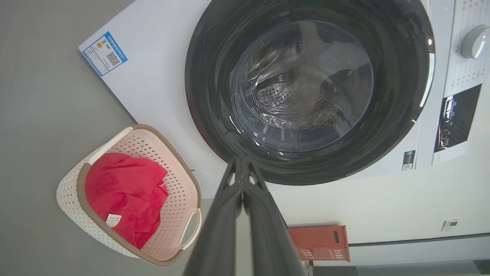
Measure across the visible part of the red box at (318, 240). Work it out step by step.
Real span ≈ 29.2 cm
Opposite edges: (318, 225), (319, 260)
Span in pixels = √((319 − 318)² + (260 − 225)²) = 35 px
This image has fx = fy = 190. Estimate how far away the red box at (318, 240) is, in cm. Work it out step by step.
Depth = focal length × real span ÷ span in pixels = 190 × 29.2 ÷ 35 = 158.5 cm
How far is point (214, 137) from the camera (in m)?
0.48
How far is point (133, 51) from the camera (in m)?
0.42
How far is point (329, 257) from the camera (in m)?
1.54
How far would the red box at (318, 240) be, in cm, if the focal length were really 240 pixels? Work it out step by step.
Depth = focal length × real span ÷ span in pixels = 240 × 29.2 ÷ 35 = 200.2 cm
